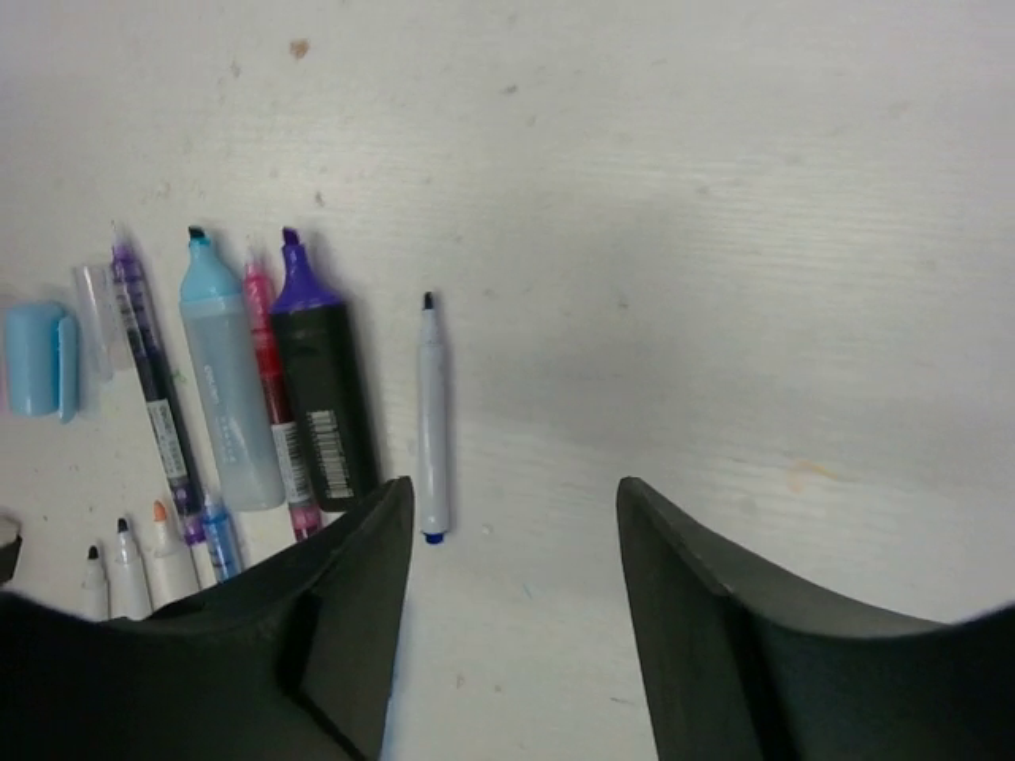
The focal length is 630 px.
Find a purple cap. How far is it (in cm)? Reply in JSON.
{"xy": [305, 292], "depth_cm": 20.4}
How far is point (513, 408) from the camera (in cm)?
21.3
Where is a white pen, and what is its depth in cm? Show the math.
Pixel: (435, 511)
Edges: (432, 294), (432, 543)
Apparent size = 543 - 294 = 249 px
True size ≈ 8.9 cm
Distance = focal length * true size / apparent size = 630 * 8.9 / 249 = 22.5 cm
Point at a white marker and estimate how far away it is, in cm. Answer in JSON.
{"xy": [92, 585], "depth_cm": 25.5}
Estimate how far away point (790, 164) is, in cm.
18.2
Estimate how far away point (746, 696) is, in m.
0.068
